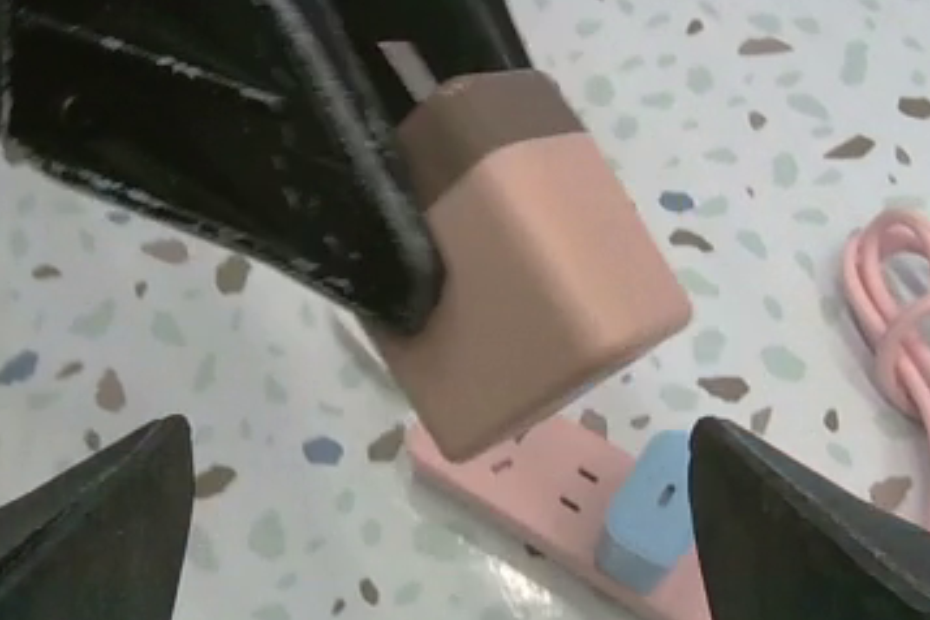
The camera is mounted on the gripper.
The blue plug at pixel [649, 509] sits toward which compass direction, east or west, if this photo was taken with the camera level and looking north?
=> East
Which gripper side, right or left, should face the blue plug at pixel [649, 509] for a sideways push, as the camera sees it?
=> Right
